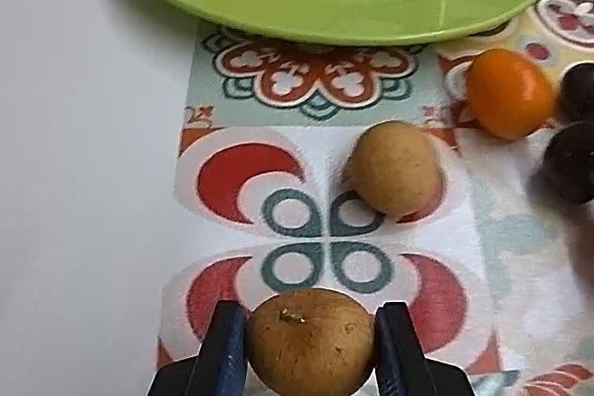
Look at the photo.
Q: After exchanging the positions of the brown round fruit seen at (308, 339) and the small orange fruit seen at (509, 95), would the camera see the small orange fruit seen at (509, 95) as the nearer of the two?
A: Yes
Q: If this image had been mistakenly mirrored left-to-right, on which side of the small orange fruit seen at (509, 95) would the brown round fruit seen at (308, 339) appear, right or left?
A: Right
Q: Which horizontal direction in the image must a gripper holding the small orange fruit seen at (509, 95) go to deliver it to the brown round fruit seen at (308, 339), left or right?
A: Left
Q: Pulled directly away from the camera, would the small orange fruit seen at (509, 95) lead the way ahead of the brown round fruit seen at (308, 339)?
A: Yes
